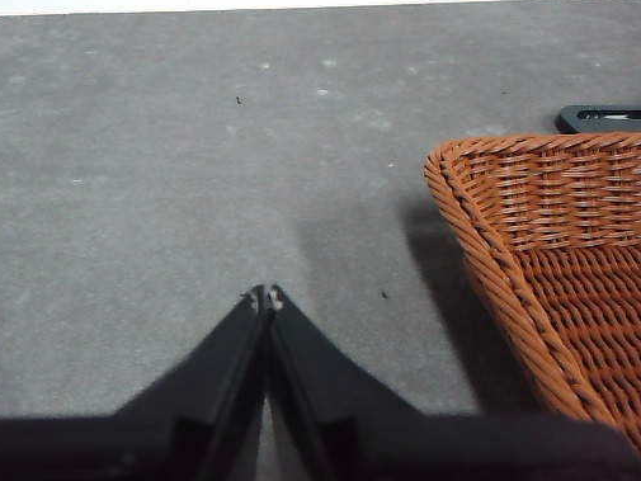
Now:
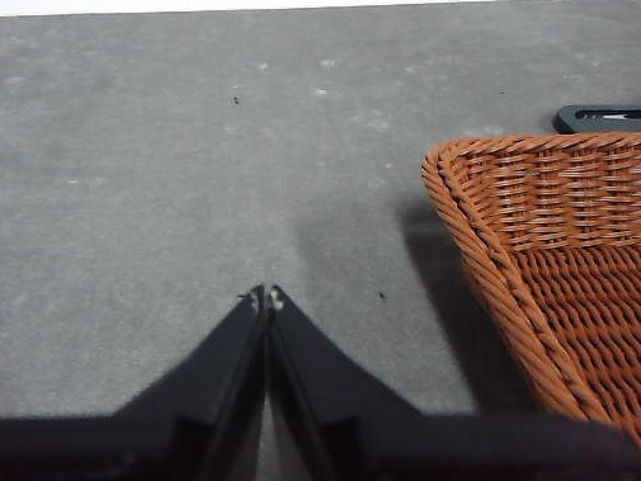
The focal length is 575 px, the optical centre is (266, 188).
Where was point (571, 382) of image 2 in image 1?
[575, 382]
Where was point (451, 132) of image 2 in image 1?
[453, 132]
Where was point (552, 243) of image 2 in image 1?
[555, 242]
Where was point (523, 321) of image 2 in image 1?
[526, 321]
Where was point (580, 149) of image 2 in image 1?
[583, 149]
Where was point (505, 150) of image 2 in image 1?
[508, 150]
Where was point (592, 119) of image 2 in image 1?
[594, 120]
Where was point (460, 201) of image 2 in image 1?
[462, 200]
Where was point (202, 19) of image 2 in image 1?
[204, 19]
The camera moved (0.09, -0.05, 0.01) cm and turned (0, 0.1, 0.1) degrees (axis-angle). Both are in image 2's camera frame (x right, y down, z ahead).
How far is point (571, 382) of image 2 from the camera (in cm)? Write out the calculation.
Match in image 1: (575, 382)
Lens distortion: small
Corrected for the turn = (575, 382) rotated by (0, -0.1, -0.1) degrees = (574, 381)
Disparity in x = 574 - 571 = 3 px, too small to triangulate
Depth by eye ≈ 18.6 cm
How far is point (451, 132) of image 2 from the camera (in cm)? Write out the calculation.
Match in image 1: (453, 132)
Lens distortion: small
Corrected for the turn = (453, 132) rotated by (0, -0.1, -0.1) degrees = (452, 132)
Disparity in x = 452 - 451 = 1 px, too small to triangulate
Depth by eye ≈ 45.1 cm
